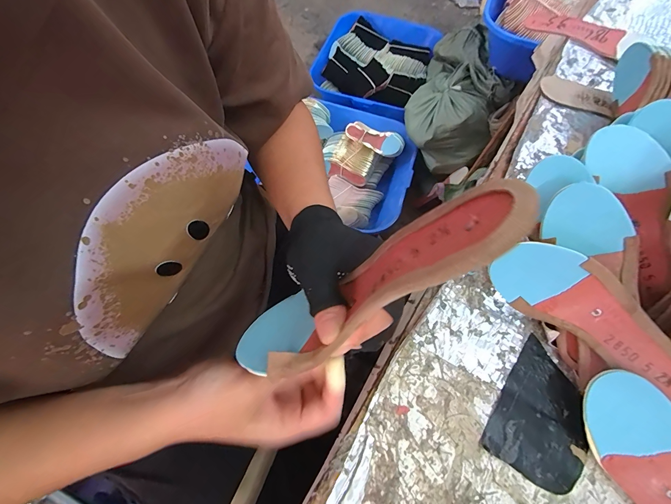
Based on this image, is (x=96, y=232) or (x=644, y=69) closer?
(x=96, y=232)

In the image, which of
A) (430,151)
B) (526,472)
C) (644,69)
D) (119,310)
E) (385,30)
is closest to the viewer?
(119,310)

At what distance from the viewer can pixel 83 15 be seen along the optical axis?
163 mm

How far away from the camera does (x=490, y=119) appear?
3.271 ft

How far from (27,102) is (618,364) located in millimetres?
452

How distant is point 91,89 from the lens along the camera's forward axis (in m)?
0.179

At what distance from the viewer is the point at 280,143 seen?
342 mm

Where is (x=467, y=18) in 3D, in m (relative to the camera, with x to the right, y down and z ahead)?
(0.832, -1.466, 1.964)

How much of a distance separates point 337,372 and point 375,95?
4.500ft

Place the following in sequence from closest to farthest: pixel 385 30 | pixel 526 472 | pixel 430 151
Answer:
pixel 526 472 → pixel 430 151 → pixel 385 30

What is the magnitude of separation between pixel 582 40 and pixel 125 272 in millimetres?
758

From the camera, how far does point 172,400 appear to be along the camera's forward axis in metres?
0.232

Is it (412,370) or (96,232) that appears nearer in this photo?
(96,232)

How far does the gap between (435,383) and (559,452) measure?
113 millimetres

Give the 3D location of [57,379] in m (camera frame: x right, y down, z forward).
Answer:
(-0.218, 0.100, 0.245)

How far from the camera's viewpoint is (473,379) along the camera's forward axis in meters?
0.286

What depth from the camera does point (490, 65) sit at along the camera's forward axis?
1.035 metres

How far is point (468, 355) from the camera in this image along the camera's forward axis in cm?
29.6

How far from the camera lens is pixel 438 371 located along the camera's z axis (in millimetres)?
288

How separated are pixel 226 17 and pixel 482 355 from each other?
0.356 m

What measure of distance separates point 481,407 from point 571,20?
669 mm

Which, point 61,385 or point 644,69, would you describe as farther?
point 644,69

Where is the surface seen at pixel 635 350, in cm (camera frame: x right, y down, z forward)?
(24.9, 8.2, 25.9)
